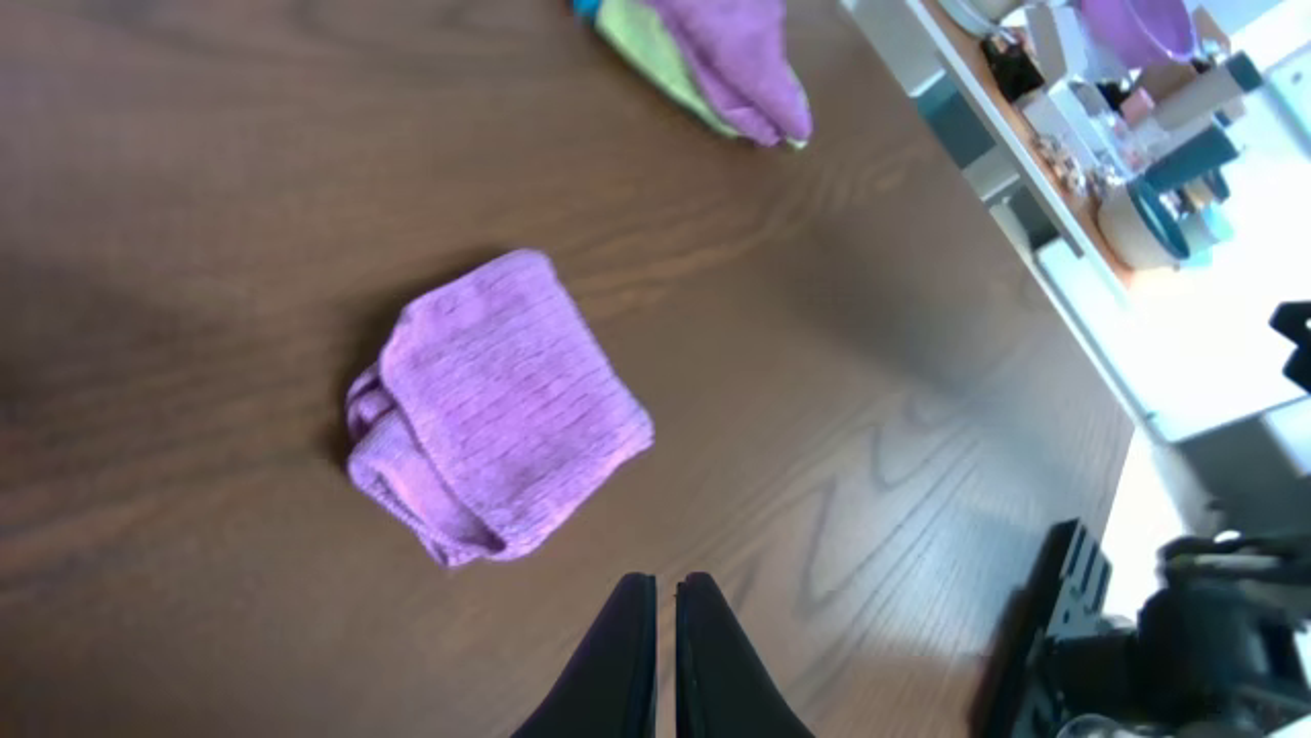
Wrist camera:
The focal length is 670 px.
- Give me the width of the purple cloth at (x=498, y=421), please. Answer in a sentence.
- I'd put it at 132 mm.
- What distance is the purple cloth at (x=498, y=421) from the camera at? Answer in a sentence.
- I'd estimate 310 mm.
